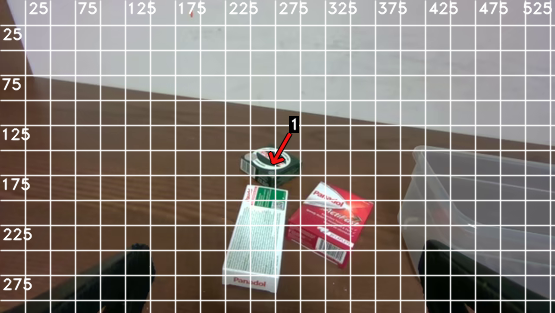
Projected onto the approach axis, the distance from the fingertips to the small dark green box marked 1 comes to 27.4 centimeters.
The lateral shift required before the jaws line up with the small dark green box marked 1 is 0.9 centimeters left.
